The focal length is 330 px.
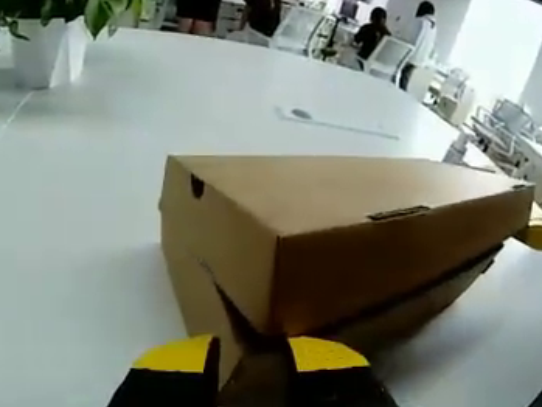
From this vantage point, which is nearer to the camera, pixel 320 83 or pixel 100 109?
pixel 100 109

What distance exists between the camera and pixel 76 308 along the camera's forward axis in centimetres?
20.1

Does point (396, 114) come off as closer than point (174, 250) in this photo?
No

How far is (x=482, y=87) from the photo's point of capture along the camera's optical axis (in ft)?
14.074

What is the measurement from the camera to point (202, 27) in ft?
8.291

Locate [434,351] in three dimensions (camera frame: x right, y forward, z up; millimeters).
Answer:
(156, 261, -141)

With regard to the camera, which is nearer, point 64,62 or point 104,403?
point 104,403

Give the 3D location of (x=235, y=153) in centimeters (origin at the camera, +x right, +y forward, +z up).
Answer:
(-4.7, 43.2, 6.7)

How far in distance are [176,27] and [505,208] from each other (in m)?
2.975

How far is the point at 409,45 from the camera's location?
283.2cm

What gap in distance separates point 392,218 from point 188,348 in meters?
0.086

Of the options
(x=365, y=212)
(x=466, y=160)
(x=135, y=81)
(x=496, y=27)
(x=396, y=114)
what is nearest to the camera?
(x=365, y=212)

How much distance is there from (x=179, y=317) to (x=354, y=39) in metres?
3.615

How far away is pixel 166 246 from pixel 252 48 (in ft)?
3.054

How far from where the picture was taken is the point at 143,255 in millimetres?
260

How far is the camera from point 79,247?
0.243 m

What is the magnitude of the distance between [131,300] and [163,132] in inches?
10.42

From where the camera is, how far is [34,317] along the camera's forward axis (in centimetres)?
18.0

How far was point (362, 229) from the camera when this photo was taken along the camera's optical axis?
0.363 feet

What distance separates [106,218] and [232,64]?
626mm

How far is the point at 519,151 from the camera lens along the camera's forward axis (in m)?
3.096

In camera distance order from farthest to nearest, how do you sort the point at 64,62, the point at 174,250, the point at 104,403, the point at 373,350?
1. the point at 64,62
2. the point at 373,350
3. the point at 174,250
4. the point at 104,403

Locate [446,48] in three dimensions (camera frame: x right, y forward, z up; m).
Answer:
(3.158, 4.754, 2.692)
